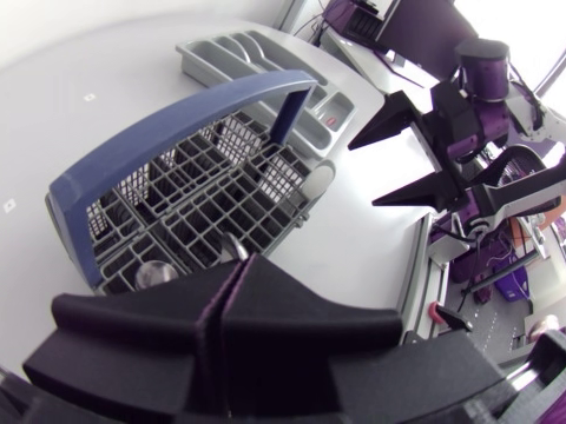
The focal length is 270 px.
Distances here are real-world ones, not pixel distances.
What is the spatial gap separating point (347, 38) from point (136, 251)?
4.654 feet

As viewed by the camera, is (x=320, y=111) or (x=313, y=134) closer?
(x=313, y=134)

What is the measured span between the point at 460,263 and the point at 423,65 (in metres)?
1.32

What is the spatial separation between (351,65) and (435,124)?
98.4 centimetres

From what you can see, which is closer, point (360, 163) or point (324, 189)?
point (324, 189)

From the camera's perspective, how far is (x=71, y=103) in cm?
31.2

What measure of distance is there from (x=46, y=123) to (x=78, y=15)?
35.1 centimetres

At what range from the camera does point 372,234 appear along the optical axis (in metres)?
0.45

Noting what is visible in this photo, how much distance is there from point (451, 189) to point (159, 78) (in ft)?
1.66

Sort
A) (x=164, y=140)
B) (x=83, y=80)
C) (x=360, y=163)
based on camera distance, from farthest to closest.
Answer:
(x=360, y=163) > (x=83, y=80) > (x=164, y=140)

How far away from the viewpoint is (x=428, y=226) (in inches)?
18.65

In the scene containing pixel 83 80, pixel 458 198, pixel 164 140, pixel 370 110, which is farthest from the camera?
pixel 370 110

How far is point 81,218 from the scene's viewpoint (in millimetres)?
84

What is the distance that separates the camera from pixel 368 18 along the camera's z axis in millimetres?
1044

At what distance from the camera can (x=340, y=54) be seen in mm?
1130

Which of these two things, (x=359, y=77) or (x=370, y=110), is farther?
(x=359, y=77)

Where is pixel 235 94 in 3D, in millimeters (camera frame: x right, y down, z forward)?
(-24, -61, 127)

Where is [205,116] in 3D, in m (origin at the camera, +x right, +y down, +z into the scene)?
(-0.035, -0.044, 0.112)

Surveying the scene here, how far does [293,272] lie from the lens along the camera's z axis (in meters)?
0.34

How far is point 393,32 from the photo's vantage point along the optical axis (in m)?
0.96

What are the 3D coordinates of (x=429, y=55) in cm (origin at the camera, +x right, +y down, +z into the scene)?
(82.8, -82.4, 111.8)

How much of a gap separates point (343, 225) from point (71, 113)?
0.48m

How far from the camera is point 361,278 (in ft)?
1.27
